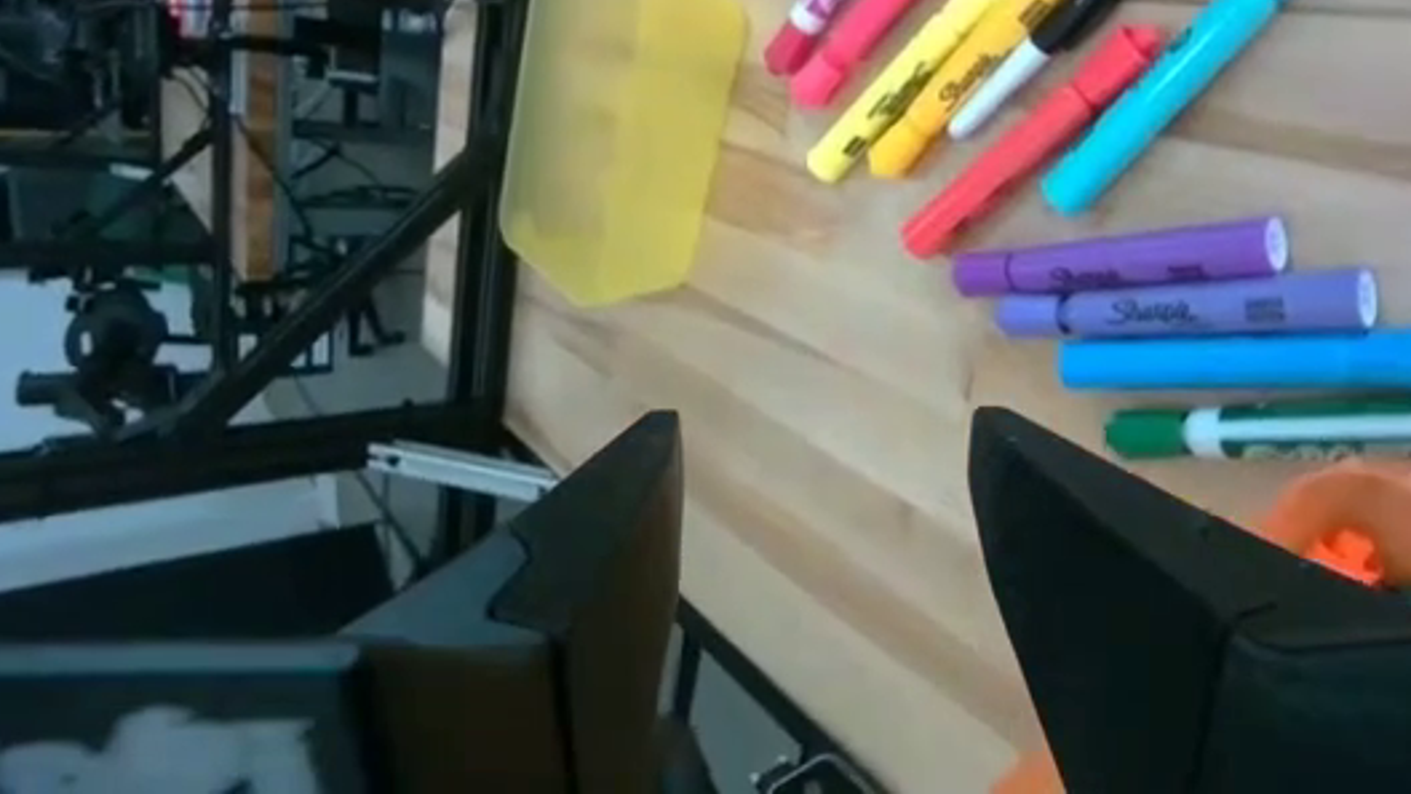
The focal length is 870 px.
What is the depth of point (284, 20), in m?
1.416
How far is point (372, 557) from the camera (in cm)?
345.7
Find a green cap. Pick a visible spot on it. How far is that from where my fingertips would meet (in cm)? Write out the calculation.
Where the fingertips would meet: pixel (841, 457), depth ≈ 10.9 cm
Green cap: pixel (1147, 431), depth ≈ 29.4 cm
Forward = object depth - fingertip depth = 29.4 - 10.9 = 18.5 cm
Right of the fingertips ≈ 12.2 cm
Down from the fingertips ≈ 2.3 cm
Straight-line distance = √(forward² + right² + down²) = √(18.5² + 12.2² + 2.3²) = 22.3 cm
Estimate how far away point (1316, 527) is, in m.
0.259
